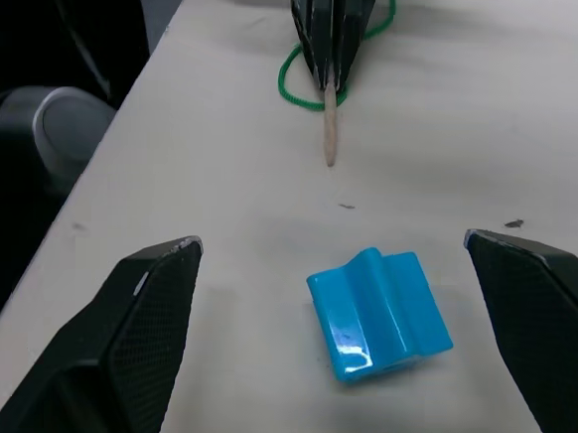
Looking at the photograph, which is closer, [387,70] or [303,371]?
[303,371]

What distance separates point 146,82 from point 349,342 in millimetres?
140

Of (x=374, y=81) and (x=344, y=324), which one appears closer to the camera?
(x=344, y=324)

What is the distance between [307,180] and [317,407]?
0.08 m

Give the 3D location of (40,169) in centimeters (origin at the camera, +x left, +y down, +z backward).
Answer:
(18.9, -3.6, -29.5)

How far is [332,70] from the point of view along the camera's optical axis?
16.3 cm

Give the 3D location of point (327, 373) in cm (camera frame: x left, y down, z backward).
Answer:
(-1.1, 4.3, -10.6)

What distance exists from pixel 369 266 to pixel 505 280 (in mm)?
32

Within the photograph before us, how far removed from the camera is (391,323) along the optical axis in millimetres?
93

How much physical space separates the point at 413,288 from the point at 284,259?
4.0 cm

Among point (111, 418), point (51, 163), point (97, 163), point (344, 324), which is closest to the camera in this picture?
point (111, 418)

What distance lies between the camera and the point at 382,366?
0.09 meters

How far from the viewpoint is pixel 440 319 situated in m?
0.10

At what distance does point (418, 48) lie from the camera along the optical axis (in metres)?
0.18

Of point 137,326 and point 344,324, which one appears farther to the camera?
point 344,324

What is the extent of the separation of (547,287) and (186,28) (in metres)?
0.19

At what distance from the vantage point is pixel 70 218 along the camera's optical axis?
0.13m

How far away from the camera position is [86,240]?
128 mm

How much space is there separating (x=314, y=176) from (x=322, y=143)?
1.7cm

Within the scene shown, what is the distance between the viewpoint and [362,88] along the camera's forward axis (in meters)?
0.17

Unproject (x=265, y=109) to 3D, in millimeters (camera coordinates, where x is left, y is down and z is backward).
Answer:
(10, -45, -162)

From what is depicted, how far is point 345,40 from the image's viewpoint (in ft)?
0.53

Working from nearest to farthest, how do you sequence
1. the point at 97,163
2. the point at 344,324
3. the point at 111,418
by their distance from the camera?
the point at 111,418, the point at 344,324, the point at 97,163
